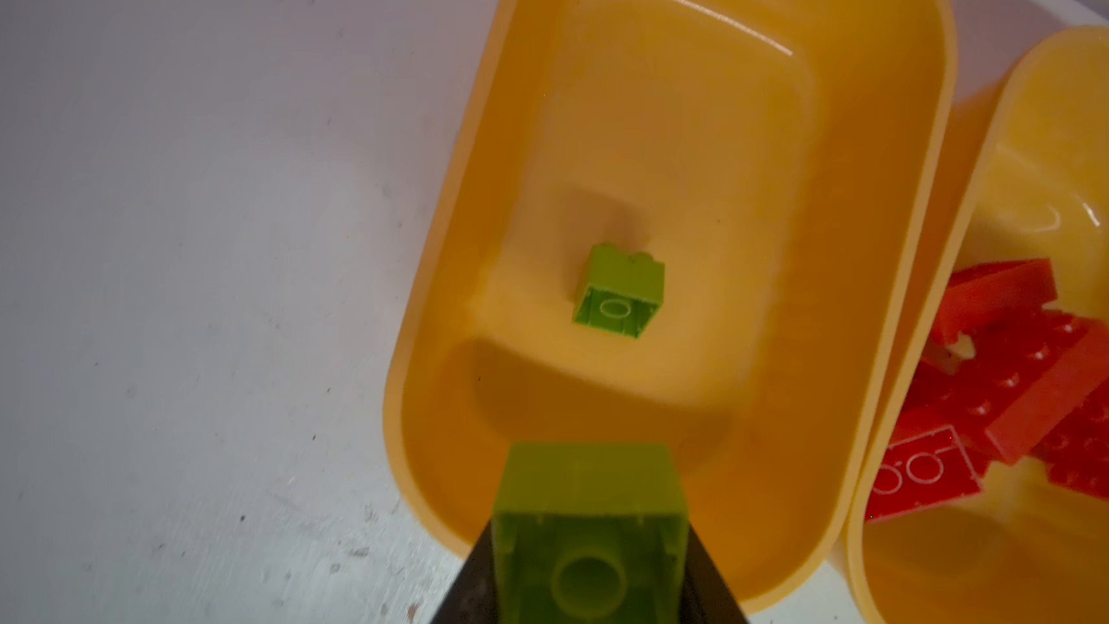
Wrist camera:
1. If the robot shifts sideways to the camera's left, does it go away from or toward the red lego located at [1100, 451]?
Away from
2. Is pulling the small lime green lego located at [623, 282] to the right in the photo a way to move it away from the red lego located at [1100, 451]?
No
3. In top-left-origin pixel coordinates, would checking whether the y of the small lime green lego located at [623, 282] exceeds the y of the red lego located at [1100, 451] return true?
No
